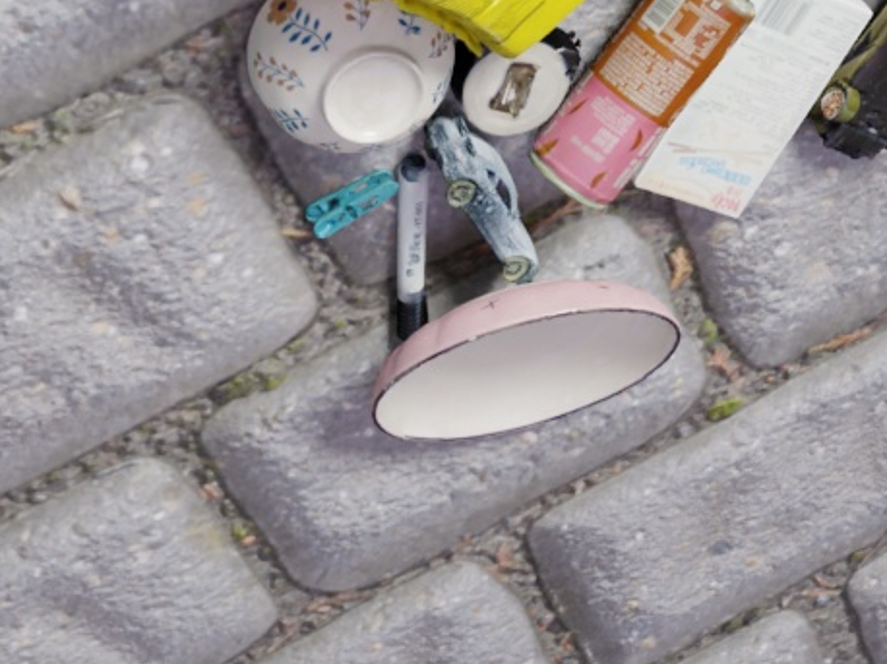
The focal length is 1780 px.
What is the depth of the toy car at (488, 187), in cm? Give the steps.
Opposite edges: (444, 111), (519, 284)
Real span ≈ 10.9 cm
Apparent span = √((519 - 444)² + (284 - 111)²) = 189 px
Depth = focal length · real span / apparent span = 1780 · 10.9 / 189 = 102.7 cm
